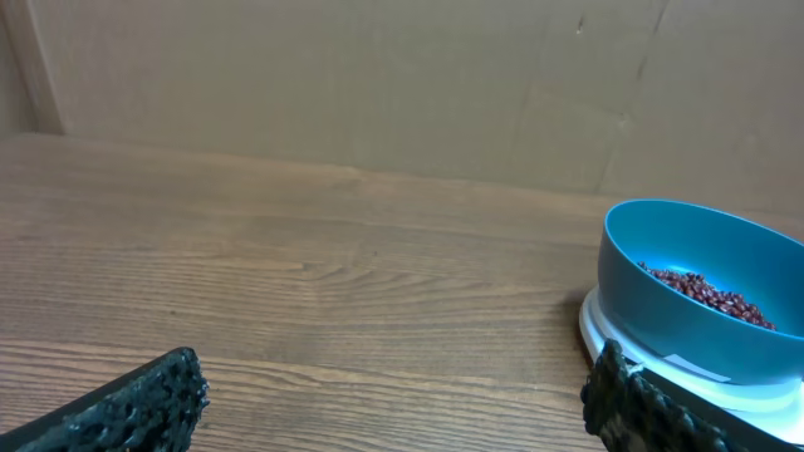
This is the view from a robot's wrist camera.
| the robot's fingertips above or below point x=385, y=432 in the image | above |
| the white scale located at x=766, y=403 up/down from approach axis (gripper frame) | 149 mm down |
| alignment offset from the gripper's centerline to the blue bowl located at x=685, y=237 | 253 mm right; 97 mm down |
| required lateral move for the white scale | right |
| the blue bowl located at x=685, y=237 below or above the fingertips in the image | above |
